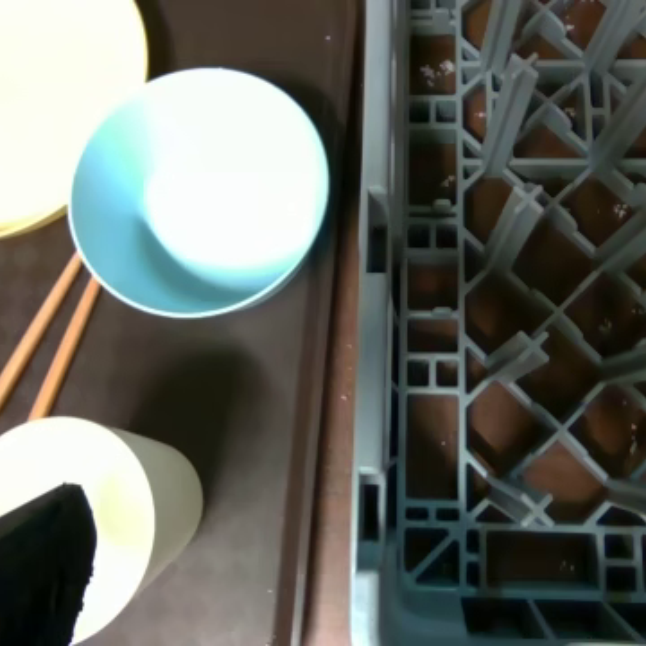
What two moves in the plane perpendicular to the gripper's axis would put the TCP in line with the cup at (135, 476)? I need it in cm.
8.1 cm to the left and 6.1 cm down.
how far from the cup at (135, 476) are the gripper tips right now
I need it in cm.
13.3 cm.
